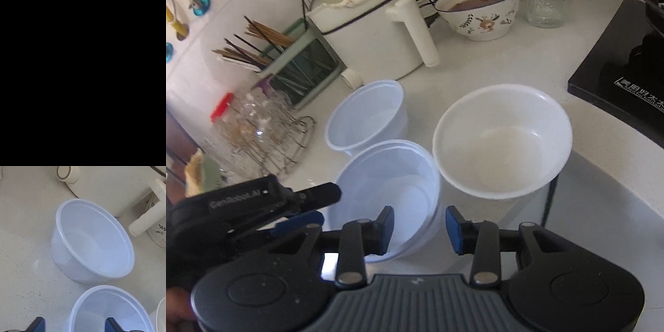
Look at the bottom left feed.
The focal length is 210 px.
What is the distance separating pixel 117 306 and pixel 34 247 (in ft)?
0.393

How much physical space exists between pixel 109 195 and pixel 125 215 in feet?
0.335

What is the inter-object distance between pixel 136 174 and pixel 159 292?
20.8 centimetres

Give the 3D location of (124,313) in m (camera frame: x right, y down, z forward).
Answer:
(0.048, 0.073, 0.228)

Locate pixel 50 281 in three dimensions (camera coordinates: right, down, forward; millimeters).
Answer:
(-37, 36, 231)

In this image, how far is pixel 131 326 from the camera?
22.4cm

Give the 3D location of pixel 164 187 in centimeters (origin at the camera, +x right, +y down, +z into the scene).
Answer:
(13.2, -10.3, 30.8)

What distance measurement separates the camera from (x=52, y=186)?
1.113 feet

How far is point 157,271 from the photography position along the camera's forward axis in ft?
1.277

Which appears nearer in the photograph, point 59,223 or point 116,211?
point 59,223

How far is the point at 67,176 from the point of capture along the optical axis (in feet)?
1.063

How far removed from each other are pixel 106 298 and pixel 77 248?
0.309 ft

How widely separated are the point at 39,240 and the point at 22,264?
46 mm

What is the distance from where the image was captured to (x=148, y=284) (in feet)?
1.128

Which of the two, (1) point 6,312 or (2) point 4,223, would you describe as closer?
(1) point 6,312

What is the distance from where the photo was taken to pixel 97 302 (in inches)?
8.46

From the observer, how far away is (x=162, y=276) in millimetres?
392

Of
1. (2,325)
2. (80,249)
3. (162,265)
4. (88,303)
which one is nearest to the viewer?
(2,325)

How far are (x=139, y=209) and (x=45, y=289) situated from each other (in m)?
0.351

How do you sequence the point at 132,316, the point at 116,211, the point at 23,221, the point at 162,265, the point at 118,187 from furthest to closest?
the point at 162,265 → the point at 116,211 → the point at 118,187 → the point at 23,221 → the point at 132,316

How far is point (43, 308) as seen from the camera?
20.6 centimetres

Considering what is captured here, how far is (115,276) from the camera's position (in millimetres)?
228

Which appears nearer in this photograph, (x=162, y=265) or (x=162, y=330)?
(x=162, y=330)
